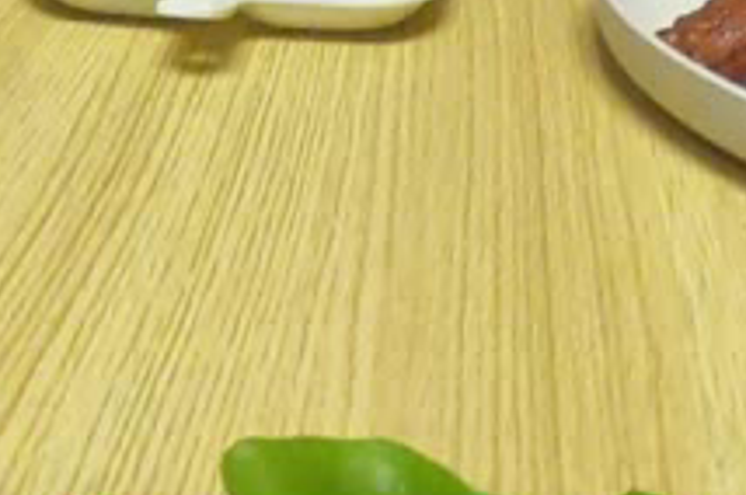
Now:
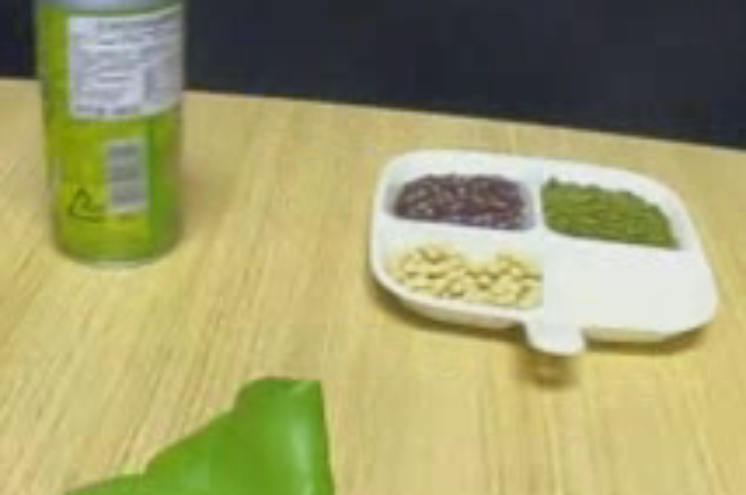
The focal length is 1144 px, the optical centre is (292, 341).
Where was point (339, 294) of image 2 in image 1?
out of view
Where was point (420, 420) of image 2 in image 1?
[7, 106]
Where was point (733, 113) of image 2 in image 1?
out of view
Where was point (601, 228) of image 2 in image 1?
out of view
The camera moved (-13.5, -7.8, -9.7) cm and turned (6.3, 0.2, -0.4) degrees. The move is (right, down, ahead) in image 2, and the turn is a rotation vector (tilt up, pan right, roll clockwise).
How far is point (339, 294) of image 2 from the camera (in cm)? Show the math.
Match in image 1: out of view, so can't triangulate
Depth: about 51.5 cm
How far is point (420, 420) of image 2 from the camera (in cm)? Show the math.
Match in image 1: (7, 106)
Lens distortion: too large to triangulate
Depth: about 43.5 cm
